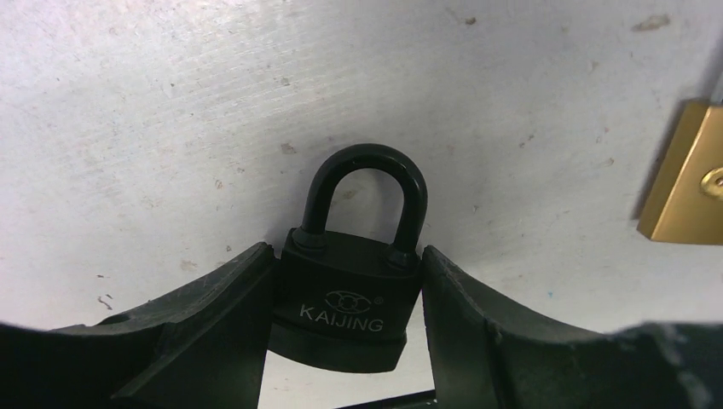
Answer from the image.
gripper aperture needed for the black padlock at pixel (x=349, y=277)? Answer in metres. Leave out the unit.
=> 0.050
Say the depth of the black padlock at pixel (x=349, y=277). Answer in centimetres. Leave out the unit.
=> 12.5
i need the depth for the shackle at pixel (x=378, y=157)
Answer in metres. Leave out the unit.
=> 0.118
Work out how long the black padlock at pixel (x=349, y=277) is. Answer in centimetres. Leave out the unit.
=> 8.2
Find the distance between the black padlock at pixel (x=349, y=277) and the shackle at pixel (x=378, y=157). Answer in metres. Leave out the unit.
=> 0.041
